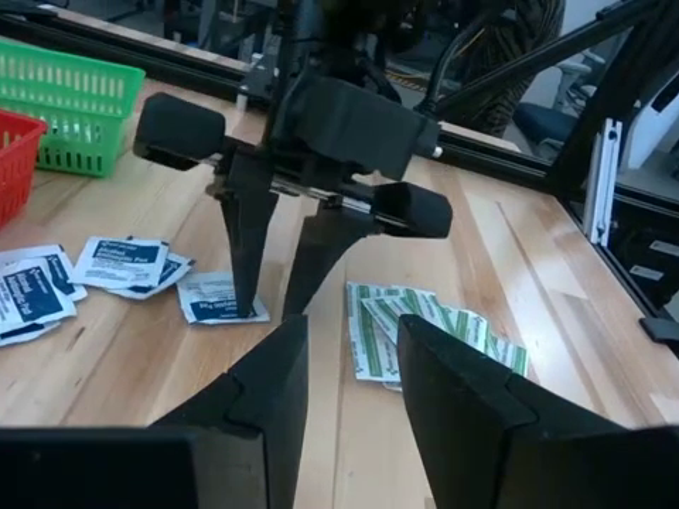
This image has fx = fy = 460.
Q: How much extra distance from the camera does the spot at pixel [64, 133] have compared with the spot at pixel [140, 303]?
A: 5.7 centimetres
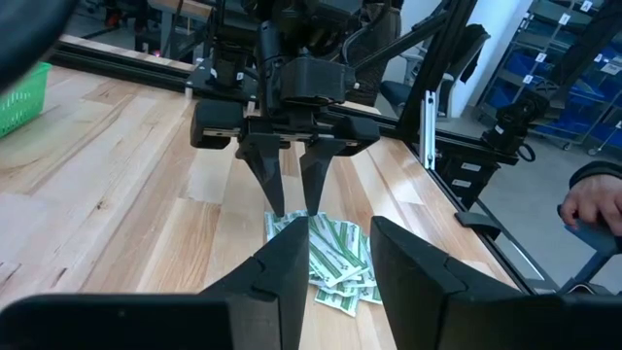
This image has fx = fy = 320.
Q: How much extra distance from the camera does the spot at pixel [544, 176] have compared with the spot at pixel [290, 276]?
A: 311.8 centimetres
